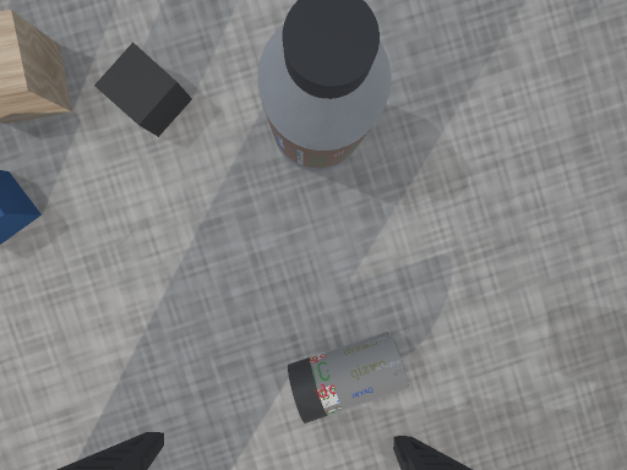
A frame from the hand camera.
The cube located at <143, 91> has a depth from the camera of 21.4 cm.
The additional distance from the camera to the block located at <30, 72>, beyond the bottle located at <323, 81>, is 8.0 cm.
The distance separating the bottle located at <323, 81> and the battery located at <347, 377> is roughly 15.4 cm.
In camera coordinates, the spot at <30, 190> has a depth of 24.3 cm.
